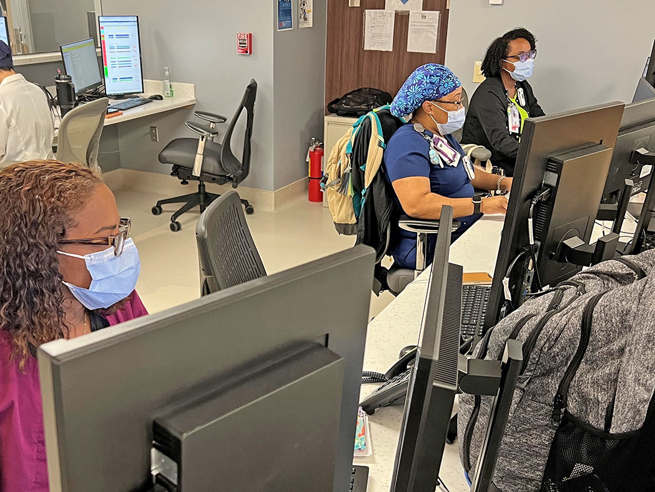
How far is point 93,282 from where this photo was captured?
3.73 feet

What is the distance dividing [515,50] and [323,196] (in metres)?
1.95

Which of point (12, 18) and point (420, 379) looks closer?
point (420, 379)

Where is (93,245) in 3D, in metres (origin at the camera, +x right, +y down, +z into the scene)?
(-0.39, 0.00, 1.10)

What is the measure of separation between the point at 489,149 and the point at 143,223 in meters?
2.39

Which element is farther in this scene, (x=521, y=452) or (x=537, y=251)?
(x=537, y=251)

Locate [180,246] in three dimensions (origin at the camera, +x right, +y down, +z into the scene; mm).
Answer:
(-924, 0, 4209)

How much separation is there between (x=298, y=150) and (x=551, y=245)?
373 cm

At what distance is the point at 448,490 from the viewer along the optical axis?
1.24 meters

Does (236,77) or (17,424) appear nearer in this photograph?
(17,424)

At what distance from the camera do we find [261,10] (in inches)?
174

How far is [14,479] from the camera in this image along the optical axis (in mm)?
1076

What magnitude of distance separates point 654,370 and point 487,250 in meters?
1.34

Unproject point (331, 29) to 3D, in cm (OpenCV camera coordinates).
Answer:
(3, -162, 507)

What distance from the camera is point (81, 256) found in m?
1.10

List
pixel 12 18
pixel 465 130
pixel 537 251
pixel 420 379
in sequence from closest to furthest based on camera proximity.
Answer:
pixel 420 379, pixel 537 251, pixel 465 130, pixel 12 18

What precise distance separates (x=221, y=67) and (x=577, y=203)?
357 cm

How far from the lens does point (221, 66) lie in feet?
15.3

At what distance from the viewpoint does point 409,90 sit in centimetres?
242

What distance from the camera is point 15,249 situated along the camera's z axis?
103cm

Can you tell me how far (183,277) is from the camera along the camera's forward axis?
3786 millimetres

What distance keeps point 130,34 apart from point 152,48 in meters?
0.30

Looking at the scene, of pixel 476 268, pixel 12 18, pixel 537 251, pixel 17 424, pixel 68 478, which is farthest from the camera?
pixel 12 18
